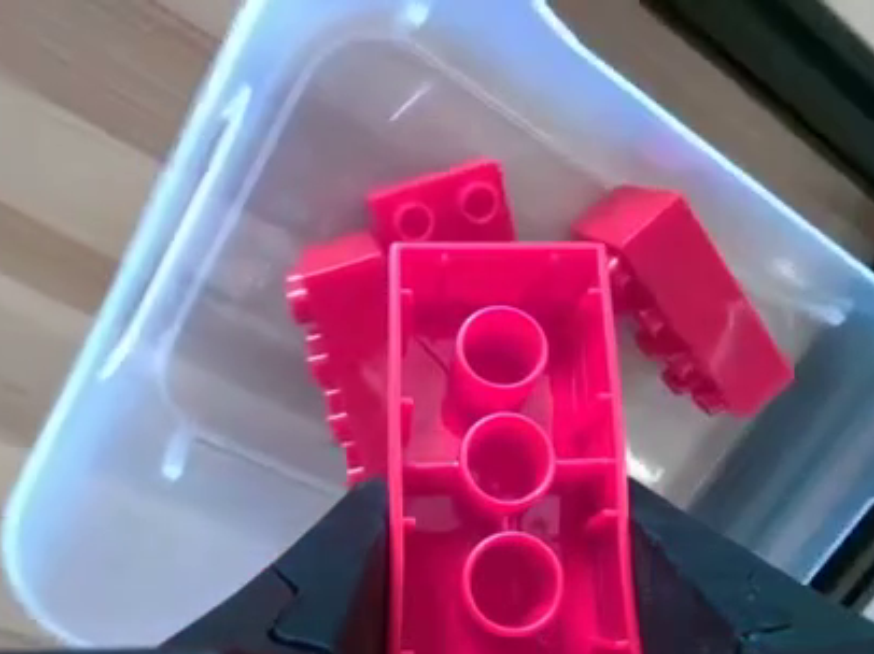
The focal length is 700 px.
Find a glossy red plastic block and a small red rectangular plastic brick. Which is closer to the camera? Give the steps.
Glossy red plastic block: pixel (513, 646), depth ≈ 9.1 cm
Small red rectangular plastic brick: pixel (442, 207), depth ≈ 15.9 cm
Comparison: 9.1 < 15.9
Closer: glossy red plastic block
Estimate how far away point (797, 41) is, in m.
0.177
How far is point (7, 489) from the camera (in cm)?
19.5
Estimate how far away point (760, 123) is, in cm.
19.9
